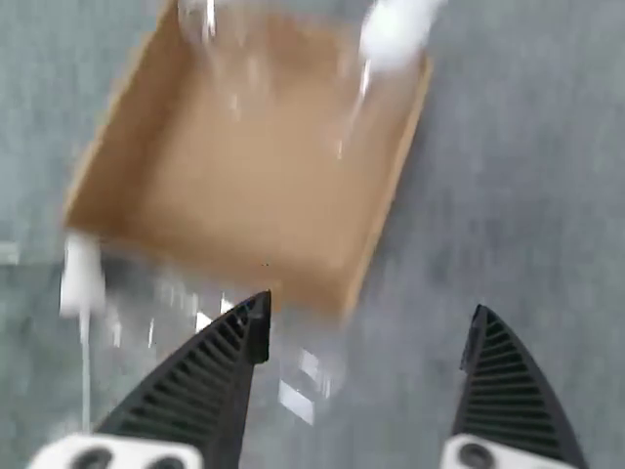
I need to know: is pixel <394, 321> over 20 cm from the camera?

yes

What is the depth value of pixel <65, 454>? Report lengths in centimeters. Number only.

7.2

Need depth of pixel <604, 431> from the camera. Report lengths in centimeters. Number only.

26.1

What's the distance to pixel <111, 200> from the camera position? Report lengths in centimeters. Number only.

30.0

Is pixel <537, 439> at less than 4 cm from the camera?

no

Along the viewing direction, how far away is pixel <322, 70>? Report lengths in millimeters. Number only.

333

